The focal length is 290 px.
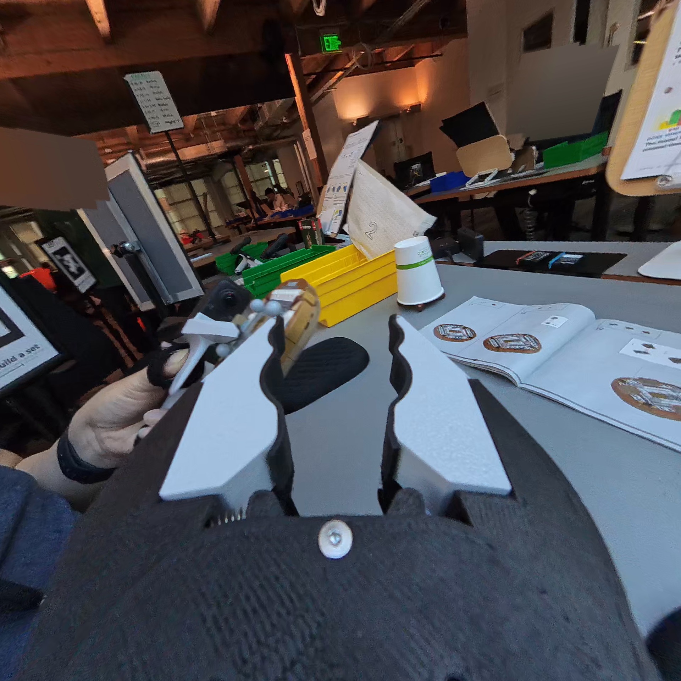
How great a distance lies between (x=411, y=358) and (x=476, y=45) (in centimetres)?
603.1

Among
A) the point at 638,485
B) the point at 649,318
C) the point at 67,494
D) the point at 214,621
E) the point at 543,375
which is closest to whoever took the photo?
the point at 214,621

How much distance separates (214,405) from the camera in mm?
83

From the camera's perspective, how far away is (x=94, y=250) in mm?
1575

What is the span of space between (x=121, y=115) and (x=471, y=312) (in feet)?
17.648

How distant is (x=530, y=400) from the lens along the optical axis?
309 millimetres

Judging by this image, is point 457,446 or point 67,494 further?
point 67,494

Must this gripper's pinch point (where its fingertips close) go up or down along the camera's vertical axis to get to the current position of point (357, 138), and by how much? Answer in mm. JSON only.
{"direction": "up", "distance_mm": 836}

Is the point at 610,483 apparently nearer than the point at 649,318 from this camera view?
Yes

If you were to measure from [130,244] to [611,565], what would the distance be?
0.834m

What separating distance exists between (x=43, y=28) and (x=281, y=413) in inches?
228.50

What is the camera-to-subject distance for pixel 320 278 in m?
0.770

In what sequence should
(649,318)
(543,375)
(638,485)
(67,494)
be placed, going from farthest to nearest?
(649,318) > (543,375) > (67,494) > (638,485)

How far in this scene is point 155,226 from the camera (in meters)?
0.631

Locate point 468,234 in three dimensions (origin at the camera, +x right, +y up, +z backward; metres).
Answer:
(0.320, 0.267, -0.718)

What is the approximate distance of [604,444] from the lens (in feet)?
0.813

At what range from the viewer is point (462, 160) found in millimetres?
2051

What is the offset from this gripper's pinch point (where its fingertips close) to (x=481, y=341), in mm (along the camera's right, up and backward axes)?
(204, -15, -259)

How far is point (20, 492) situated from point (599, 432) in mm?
484

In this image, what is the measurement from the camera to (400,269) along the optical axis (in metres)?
0.541

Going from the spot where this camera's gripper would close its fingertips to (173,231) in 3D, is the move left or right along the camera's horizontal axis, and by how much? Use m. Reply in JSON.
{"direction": "left", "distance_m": 0.366}

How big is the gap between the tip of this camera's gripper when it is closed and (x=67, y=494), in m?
0.329

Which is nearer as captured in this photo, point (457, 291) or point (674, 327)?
point (674, 327)

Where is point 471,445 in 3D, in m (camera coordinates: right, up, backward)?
(0.032, -0.026, -0.071)

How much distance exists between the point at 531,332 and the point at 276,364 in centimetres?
39.0

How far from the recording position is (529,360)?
1.119 ft

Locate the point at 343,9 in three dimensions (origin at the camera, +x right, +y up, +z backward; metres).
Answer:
(0.053, 5.239, -4.516)
